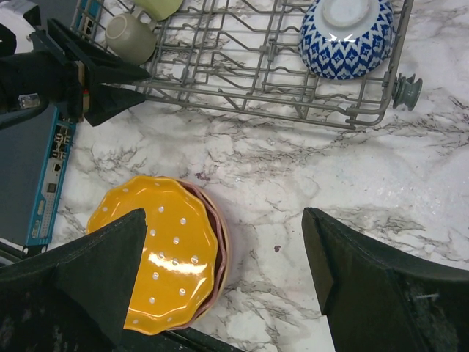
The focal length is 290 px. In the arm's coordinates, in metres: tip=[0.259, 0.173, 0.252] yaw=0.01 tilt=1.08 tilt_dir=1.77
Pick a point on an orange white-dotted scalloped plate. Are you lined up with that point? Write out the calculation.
Orange white-dotted scalloped plate: at (174, 280)
Spot straight below the gripper: (294, 223)
Error right in the image ≈ -0.145 m
Error up in the image ≈ -0.070 m
Image right, in the arm's axes = (cos(yaw), sin(yaw)) = (cos(0.01), sin(0.01)) = (1.000, 0.010)
Image up, in the arm's axes = (-sin(yaw), cos(yaw)) = (-0.010, 1.000)
Move = error right × image right + error up × image up = -0.145 × (1.000, 0.010) + (-0.070) × (-0.010, 1.000) = (-0.144, -0.071) m
Target = tip + move = (0.259, 0.173) + (-0.144, -0.071) = (0.115, 0.102) m
Length of the move = √((-0.144)² + (-0.071)²) = 0.161 m
Lined up (within 0.02 m)? 0.161 ≥ 0.02, so no
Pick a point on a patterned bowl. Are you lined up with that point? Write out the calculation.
Patterned bowl: at (346, 34)
Spot straight below the gripper: (294, 223)
Error right in the image ≈ 0.078 m
Error up in the image ≈ 0.203 m
Image right, in the arm's axes = (cos(yaw), sin(yaw)) = (cos(0.01), sin(0.01)) = (1.000, 0.010)
Image up, in the arm's axes = (-sin(yaw), cos(yaw)) = (-0.010, 1.000)
Move = error right × image right + error up × image up = 0.078 × (1.000, 0.010) + 0.203 × (-0.010, 1.000) = (0.076, 0.204) m
Target = tip + move = (0.259, 0.173) + (0.076, 0.204) = (0.335, 0.377) m
Length of the move = √(0.076² + 0.204²) = 0.218 m
Lined up (within 0.02 m)? 0.218 ≥ 0.02, so no
